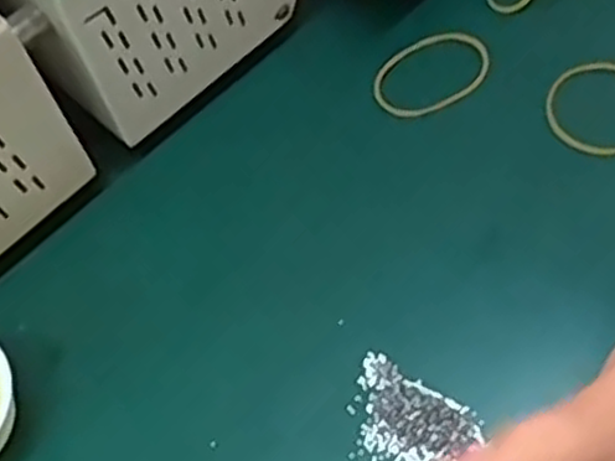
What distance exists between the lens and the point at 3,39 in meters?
0.276

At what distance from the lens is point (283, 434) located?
303mm

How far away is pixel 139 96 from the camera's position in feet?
1.095

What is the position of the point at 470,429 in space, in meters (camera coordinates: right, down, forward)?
(0.056, 0.067, 0.291)

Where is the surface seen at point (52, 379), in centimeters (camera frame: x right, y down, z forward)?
(-9.0, 5.3, 32.0)

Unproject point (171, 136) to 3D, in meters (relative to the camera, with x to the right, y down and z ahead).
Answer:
(-0.054, -0.038, 0.363)

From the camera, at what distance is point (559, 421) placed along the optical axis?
0.578ft

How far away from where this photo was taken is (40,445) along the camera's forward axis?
31.0 cm

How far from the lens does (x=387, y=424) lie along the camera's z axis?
0.968 ft

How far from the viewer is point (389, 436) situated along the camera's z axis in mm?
293

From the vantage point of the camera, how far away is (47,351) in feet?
1.063

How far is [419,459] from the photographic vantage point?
289 mm
